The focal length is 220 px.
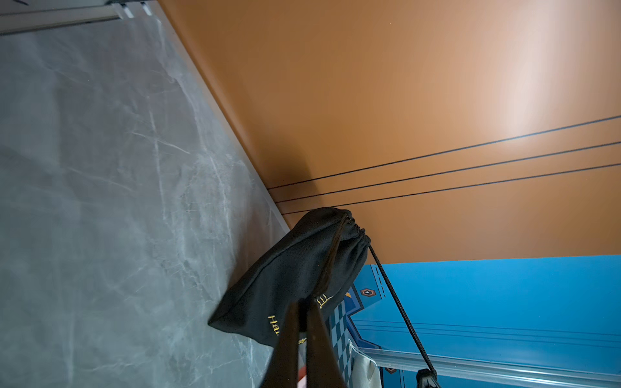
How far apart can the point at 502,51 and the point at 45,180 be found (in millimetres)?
449

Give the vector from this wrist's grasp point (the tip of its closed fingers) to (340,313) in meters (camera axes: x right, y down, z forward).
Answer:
(0.103, 0.270, 0.511)

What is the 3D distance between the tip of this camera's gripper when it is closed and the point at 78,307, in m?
0.184

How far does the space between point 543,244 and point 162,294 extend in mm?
621

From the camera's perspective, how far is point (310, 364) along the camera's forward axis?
63 mm

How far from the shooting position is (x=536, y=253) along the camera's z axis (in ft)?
1.388

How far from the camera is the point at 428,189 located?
1.257 ft

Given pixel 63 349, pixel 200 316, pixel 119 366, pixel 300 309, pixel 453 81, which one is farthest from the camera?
pixel 453 81

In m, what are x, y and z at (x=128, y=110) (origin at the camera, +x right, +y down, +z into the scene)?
(-0.174, -0.075, 0.216)

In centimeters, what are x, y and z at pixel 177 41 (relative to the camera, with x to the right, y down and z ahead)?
(-17.1, -18.9, 29.3)

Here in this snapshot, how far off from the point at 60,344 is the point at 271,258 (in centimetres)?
18.1

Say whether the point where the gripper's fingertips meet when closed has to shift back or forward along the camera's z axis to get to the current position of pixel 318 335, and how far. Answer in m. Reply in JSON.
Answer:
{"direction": "back", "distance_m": 0.021}

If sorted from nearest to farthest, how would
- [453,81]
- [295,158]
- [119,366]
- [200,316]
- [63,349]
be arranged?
1. [63,349]
2. [119,366]
3. [200,316]
4. [453,81]
5. [295,158]

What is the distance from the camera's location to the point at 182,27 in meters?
0.303

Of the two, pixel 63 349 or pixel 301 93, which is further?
pixel 301 93

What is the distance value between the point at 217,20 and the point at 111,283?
30.7cm

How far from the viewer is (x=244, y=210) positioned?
354 mm

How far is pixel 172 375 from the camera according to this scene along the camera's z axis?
0.705ft

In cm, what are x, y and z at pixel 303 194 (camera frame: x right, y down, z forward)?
(0.0, 0.7, 45.2)

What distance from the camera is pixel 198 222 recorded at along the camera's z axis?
27.0 cm

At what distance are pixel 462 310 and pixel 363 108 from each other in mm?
622

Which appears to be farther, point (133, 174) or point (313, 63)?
point (313, 63)

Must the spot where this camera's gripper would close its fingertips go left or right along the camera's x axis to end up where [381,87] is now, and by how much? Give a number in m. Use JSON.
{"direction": "right", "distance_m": 0.107}

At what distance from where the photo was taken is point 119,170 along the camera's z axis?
20.0 centimetres

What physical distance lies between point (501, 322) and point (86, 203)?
2.967 ft

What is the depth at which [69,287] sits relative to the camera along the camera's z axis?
160mm

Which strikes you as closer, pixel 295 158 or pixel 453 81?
pixel 453 81
